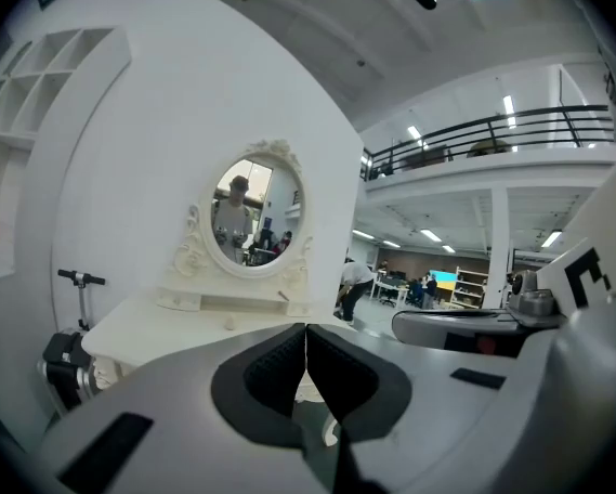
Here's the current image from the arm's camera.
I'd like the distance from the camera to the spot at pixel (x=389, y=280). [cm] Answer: Close to 527.5 centimetres.
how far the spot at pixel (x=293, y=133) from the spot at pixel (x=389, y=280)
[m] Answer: About 5.606 metres, straight-line.
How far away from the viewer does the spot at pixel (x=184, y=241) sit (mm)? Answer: Approximately 598 millimetres.
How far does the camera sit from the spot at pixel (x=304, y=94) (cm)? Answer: 81.2 centimetres, roughly.
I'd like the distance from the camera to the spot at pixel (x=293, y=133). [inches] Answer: Estimated at 31.3 inches.
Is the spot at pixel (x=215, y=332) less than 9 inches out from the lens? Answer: nope
